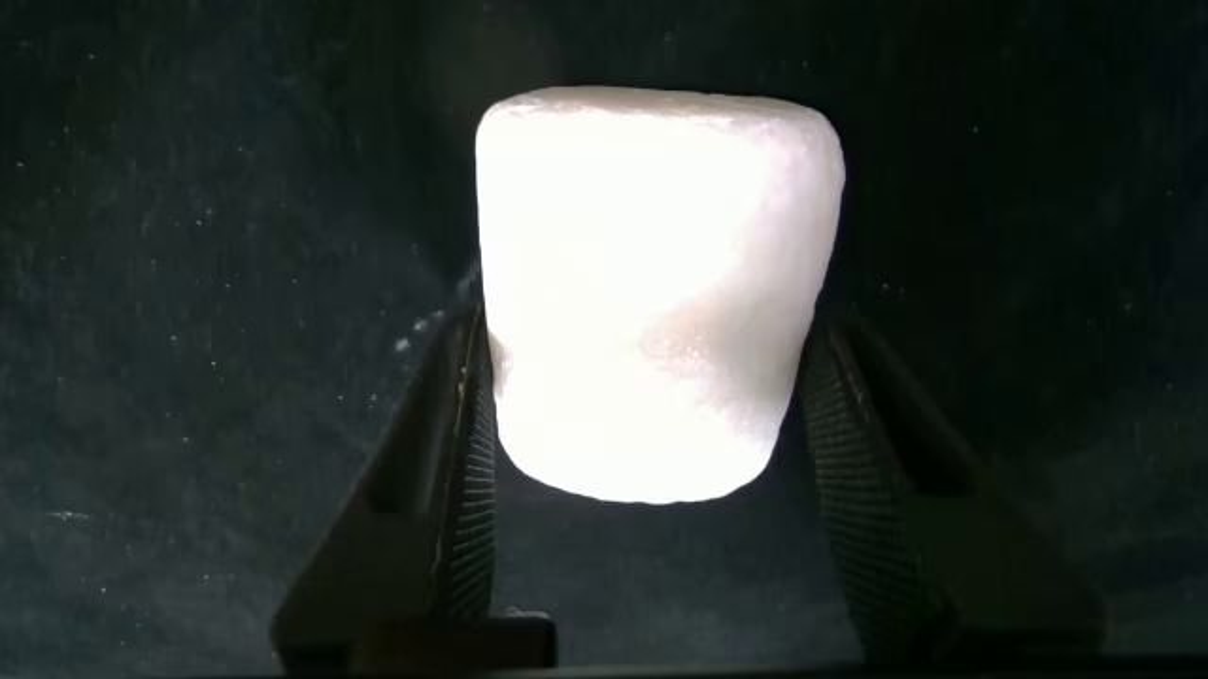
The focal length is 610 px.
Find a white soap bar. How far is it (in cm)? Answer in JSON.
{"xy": [661, 195], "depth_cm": 9.8}
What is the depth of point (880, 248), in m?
0.122
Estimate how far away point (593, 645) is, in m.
0.216
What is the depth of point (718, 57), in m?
0.102
